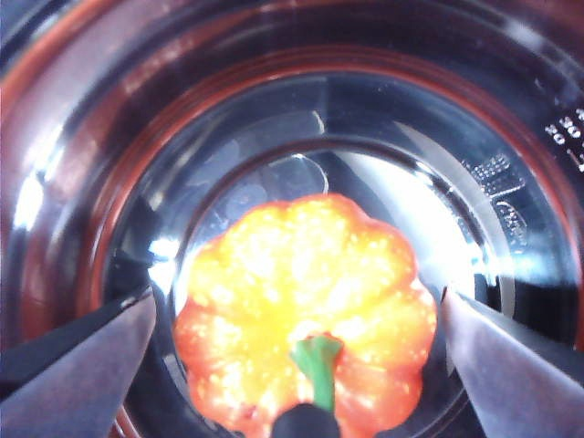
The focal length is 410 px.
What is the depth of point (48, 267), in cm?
11.7
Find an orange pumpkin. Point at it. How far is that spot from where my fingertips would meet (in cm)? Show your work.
Where the fingertips would meet: pixel (299, 297), depth ≈ 13.4 cm
Orange pumpkin: pixel (300, 255), depth ≈ 10.7 cm
Forward = object depth − fingertip depth = 10.7 − 13.4 = -2.7 cm
Right of the fingertips ≈ 0.0 cm
Down from the fingertips ≈ -1.6 cm
Total distance = √(forward² + right² + down²) = √((-2.7)² + 0.0² + (-1.6)²) = 3.1 cm
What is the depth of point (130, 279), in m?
0.146
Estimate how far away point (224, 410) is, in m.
0.102
